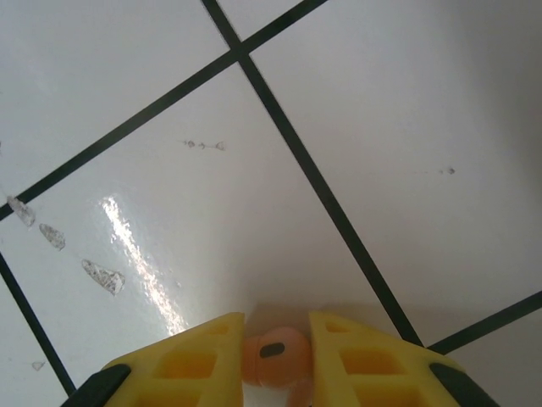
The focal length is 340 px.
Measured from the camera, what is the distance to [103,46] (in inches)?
3.94

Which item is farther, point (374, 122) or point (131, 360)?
point (374, 122)

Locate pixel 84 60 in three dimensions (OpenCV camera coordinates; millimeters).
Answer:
(-57, -45, 101)

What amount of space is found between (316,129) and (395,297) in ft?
0.17

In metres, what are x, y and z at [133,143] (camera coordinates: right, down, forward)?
(-0.041, -0.019, 0.100)

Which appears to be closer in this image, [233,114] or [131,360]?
[131,360]

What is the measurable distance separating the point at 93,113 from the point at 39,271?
53 mm

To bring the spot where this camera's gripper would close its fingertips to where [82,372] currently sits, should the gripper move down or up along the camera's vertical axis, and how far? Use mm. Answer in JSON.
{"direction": "down", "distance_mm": 18}

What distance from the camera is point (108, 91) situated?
0.10 meters

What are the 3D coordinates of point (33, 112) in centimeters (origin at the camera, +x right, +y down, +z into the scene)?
(-7.4, -3.0, 10.4)

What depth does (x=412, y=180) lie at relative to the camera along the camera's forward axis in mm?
90

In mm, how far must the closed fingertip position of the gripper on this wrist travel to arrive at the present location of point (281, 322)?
3

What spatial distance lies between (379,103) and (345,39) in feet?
0.07

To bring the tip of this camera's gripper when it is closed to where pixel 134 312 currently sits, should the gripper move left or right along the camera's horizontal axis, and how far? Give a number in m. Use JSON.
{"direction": "left", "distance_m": 0.044}

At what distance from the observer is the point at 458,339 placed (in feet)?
0.29

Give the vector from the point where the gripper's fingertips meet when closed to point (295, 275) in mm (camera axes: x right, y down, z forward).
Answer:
(5, -15, 2)

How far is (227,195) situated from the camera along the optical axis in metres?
0.10

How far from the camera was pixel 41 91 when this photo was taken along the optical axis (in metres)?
0.10

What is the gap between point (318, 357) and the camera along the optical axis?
0.07 metres

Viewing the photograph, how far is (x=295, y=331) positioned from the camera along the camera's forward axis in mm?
93

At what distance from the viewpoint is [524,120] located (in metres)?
0.09

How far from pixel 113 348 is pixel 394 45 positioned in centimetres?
12.1

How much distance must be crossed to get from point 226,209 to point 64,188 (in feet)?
0.17

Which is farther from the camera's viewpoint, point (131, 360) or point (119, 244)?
point (119, 244)

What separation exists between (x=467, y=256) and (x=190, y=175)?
0.262ft
